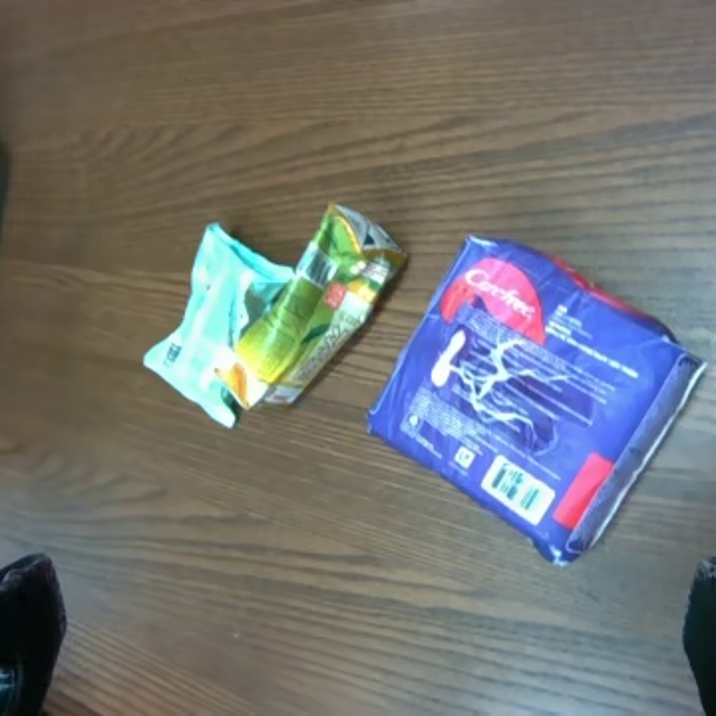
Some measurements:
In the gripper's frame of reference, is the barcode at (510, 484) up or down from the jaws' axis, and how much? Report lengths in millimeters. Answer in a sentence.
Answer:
The up/down move of the end effector in its own frame that lines it up with the barcode at (510, 484) is 117 mm down.
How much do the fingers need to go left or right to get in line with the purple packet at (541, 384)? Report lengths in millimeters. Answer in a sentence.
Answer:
The off-center distance of the purple packet at (541, 384) from the gripper centerline is 82 mm to the right.
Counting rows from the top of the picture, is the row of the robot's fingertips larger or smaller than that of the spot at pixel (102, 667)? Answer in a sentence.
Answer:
The row number is smaller for the robot's fingertips.
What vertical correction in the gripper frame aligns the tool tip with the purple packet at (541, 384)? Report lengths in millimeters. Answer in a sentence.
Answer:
The up/down offset of the purple packet at (541, 384) from the tool axis, in the gripper's frame, is 71 mm down.
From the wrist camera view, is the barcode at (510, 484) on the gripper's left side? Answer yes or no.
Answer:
No.
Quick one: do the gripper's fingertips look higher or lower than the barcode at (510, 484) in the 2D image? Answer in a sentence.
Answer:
The gripper's fingertips are lower in the 2D image.
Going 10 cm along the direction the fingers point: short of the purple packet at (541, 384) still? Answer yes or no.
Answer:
Yes.
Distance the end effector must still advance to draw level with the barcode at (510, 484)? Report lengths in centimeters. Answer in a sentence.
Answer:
Along the tool axis, the barcode at (510, 484) sits beyond the tool tip by 18.8 cm.
